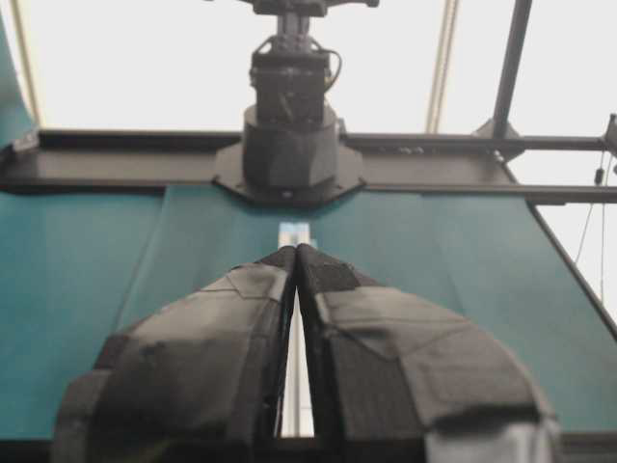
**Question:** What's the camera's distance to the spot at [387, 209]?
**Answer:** ~0.710m

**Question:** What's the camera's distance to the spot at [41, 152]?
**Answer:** ~0.839m

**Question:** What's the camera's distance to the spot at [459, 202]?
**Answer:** ~0.758m

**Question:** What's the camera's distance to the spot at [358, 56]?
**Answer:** ~1.544m

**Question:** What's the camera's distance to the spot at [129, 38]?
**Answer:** ~1.495m

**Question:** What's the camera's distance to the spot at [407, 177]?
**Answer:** ~0.805m

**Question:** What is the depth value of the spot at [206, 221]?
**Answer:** ~0.671m

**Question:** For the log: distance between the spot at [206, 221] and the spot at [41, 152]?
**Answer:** ~0.317m

